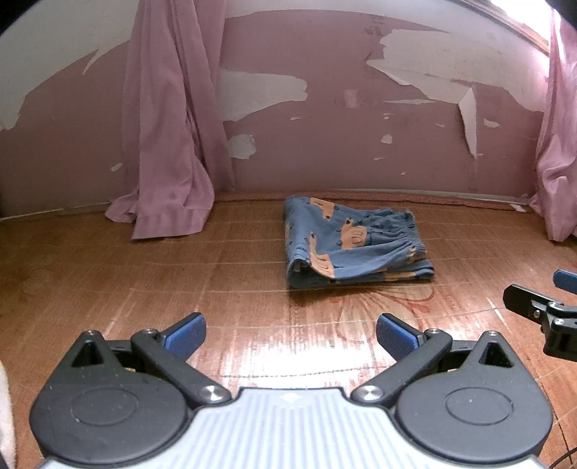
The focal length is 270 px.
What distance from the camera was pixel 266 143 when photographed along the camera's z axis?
58.5 cm

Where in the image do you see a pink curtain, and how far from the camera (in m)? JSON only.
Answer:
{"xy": [170, 144], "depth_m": 0.456}

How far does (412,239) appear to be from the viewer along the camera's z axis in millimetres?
348

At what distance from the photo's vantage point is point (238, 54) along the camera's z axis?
1.566 feet

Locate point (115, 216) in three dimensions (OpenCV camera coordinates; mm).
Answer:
(-366, -64, 457)

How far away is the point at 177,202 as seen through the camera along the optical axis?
42.5 cm

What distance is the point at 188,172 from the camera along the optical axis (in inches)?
18.63

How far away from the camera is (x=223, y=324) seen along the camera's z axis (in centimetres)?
26.0

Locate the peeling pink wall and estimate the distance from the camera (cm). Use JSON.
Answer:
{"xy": [361, 126], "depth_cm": 57.4}

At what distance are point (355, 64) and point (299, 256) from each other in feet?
1.645

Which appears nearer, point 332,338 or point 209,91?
point 332,338

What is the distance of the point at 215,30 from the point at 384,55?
0.389 meters

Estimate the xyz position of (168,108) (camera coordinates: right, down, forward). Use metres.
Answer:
(-0.245, -0.273, 0.429)

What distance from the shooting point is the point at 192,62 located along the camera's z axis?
0.409 metres

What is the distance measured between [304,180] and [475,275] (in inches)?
17.22

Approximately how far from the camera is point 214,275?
0.329m

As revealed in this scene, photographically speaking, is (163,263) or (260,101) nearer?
(163,263)

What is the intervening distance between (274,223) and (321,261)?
16.4 centimetres

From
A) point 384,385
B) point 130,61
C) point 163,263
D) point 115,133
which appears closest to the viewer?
point 384,385
